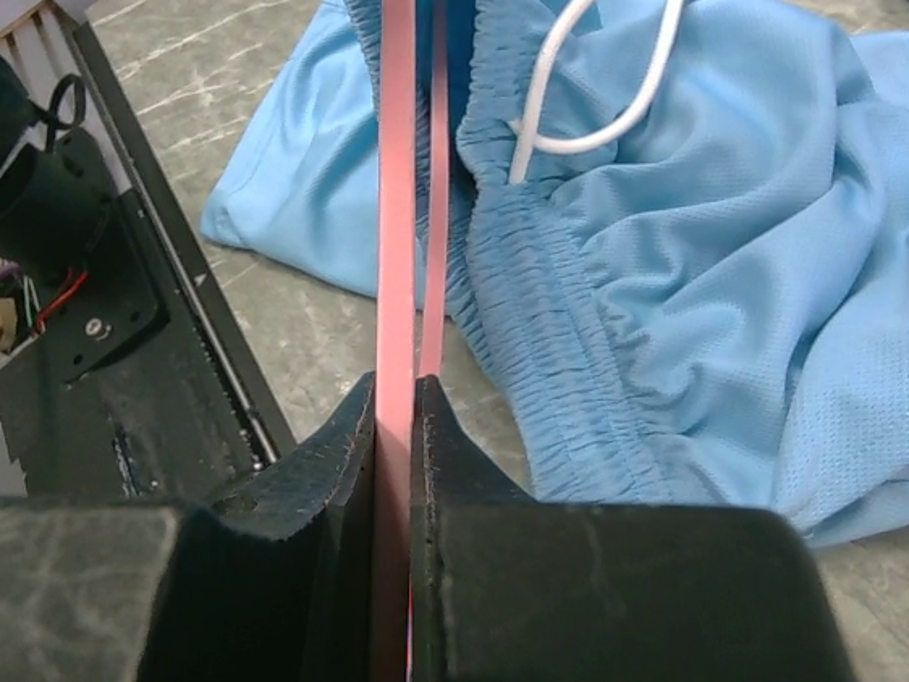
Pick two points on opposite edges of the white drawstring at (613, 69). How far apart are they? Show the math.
Actual span: about 4.7 cm
Edge pixels: (552, 29), (653, 95)
Span in pixels = sqrt((653 - 552)^2 + (95 - 29)^2) = 121 px
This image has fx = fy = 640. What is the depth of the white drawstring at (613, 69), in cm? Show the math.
Depth = focal length * actual span / span in pixels = 640 * 4.7 / 121 = 24.9 cm
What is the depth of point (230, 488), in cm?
29.6
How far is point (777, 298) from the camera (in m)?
0.21
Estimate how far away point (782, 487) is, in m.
0.18
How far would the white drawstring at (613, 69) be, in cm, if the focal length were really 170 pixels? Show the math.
Depth = focal length * actual span / span in pixels = 170 * 4.7 / 121 = 6.6 cm
